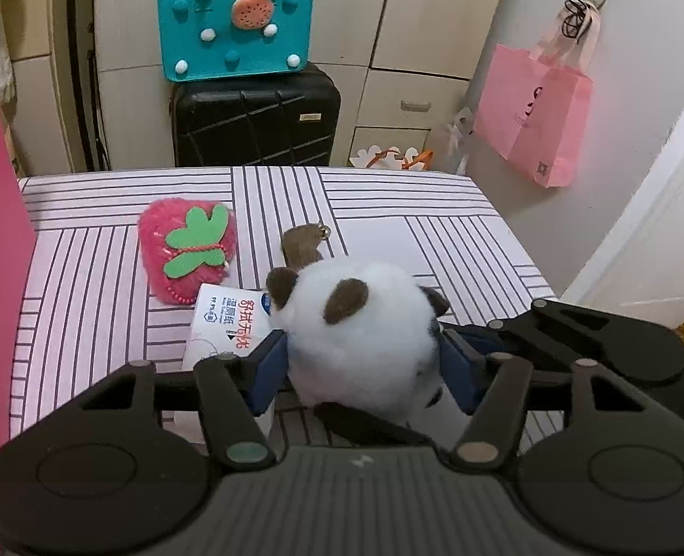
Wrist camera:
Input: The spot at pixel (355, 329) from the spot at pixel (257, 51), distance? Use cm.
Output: 71.2 centimeters
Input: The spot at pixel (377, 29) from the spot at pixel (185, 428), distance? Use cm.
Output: 99.4 centimeters
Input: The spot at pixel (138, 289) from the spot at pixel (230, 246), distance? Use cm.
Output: 6.1 centimeters
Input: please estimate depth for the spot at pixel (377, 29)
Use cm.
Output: 84.9 centimeters
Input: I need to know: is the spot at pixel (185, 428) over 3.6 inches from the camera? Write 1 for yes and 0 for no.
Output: 1
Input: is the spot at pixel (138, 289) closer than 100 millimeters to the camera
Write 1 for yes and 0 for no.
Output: 0
